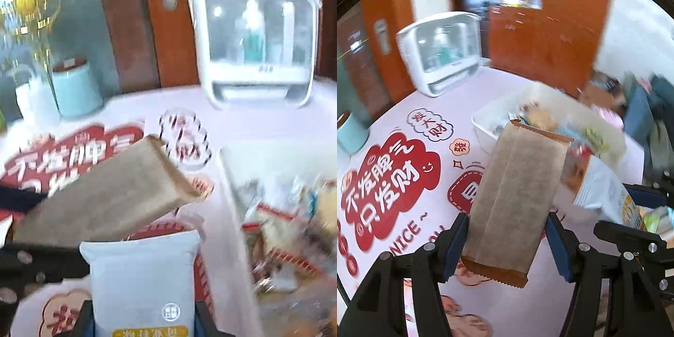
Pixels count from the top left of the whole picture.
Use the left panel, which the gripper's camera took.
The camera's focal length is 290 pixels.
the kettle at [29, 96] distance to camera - 63.7 cm
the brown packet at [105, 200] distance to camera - 14.7 cm
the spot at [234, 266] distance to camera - 32.2 cm
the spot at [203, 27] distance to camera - 53.7 cm
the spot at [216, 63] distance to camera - 57.1 cm
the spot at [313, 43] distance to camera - 53.9 cm
